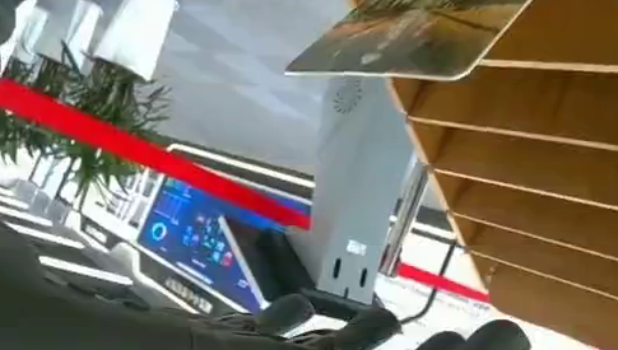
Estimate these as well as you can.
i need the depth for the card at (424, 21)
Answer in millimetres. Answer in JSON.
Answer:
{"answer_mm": 121}
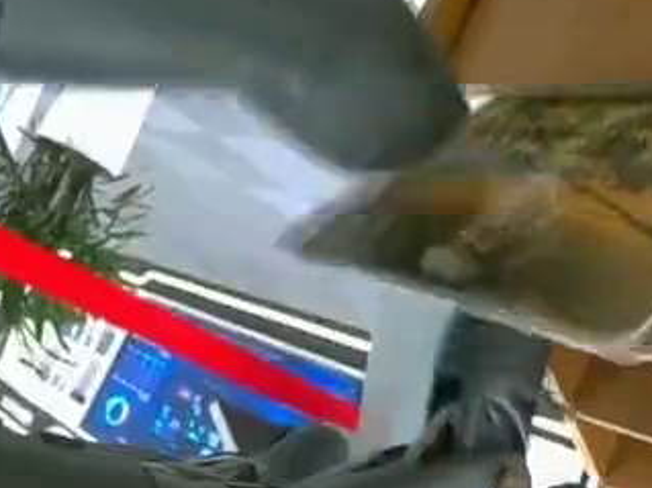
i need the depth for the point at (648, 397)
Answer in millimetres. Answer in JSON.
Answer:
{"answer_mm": 171}
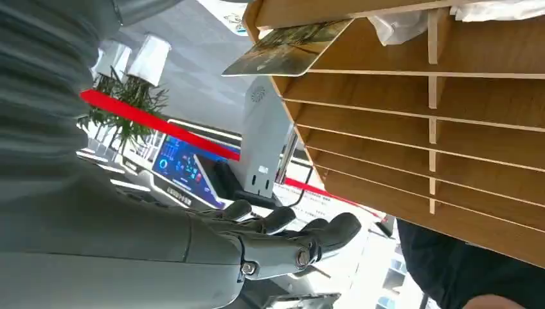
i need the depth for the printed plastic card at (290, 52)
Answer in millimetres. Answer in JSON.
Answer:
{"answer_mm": 125}
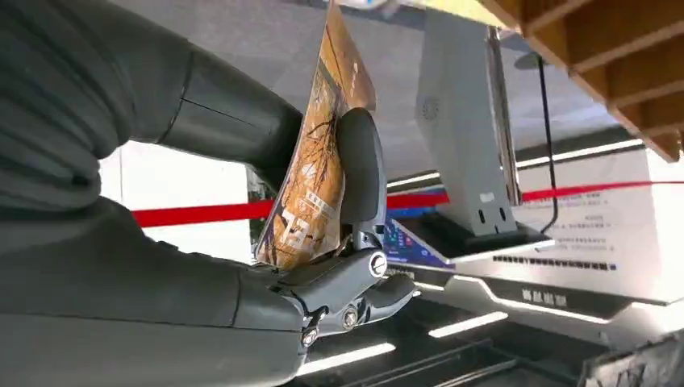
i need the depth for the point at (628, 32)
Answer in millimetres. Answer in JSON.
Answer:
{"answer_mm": 106}
